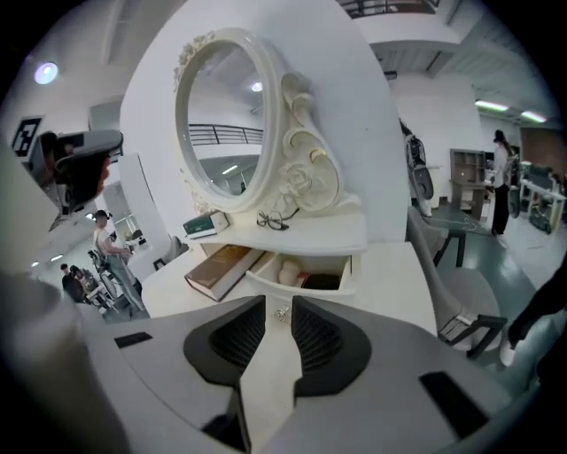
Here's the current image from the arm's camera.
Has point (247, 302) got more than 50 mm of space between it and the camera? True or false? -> True
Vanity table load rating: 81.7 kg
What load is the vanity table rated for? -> 81.7 kg
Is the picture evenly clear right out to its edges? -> No, the corners are dark and the lower left edge is blurry.
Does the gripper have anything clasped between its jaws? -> No, it isn't clasping anything
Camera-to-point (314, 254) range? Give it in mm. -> 206
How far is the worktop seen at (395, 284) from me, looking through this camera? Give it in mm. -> 190
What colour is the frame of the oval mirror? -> The mirror's frame is white or cream.
